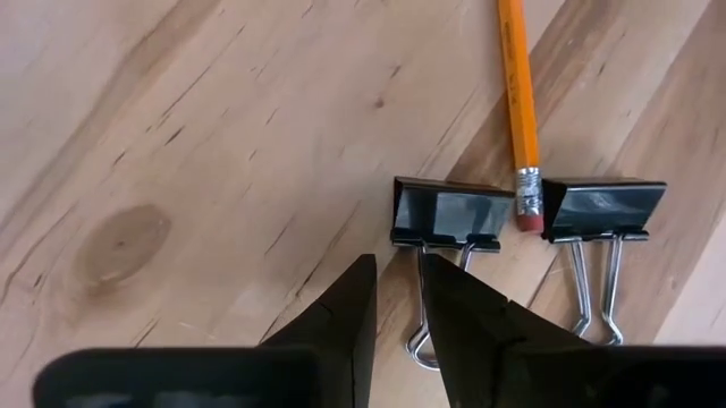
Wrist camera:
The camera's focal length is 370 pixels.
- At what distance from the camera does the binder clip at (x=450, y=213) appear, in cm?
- 10.3 cm
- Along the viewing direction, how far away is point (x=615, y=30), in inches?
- 4.8 in
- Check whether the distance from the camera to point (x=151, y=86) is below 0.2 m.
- yes
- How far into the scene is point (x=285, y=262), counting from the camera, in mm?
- 104 mm
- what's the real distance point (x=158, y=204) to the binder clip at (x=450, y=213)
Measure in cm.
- 8.1 cm
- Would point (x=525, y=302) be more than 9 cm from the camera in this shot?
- yes
